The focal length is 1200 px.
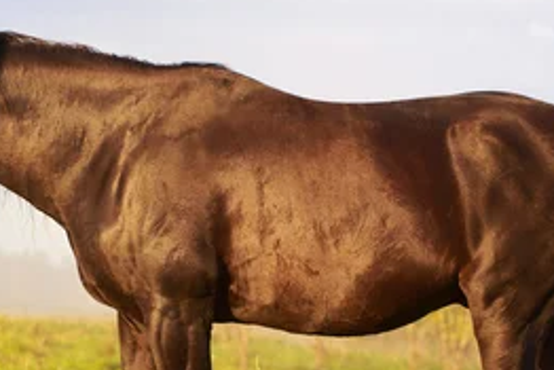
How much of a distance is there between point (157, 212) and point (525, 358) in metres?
1.96

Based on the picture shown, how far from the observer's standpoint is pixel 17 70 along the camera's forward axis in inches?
257

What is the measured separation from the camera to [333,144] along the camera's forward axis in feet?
20.1

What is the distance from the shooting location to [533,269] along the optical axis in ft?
19.9

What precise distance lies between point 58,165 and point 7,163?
0.31 m

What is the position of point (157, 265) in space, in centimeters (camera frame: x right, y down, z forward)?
(-58, 39, 585)

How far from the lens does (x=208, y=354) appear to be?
19.6 ft

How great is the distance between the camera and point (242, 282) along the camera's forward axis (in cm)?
599

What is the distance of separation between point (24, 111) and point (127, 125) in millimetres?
620

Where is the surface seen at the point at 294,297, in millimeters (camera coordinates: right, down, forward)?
(87, 556, 5996)

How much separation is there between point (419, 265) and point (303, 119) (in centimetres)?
95

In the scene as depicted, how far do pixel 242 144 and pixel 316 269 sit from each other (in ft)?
2.39

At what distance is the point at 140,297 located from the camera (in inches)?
234

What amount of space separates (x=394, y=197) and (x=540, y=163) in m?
0.77

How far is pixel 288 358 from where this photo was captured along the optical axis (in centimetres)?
3297

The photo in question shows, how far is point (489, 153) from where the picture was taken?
6110 millimetres

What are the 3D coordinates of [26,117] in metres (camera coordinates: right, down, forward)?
(-1.36, -0.37, 6.45)

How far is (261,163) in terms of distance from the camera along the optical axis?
6.04 m
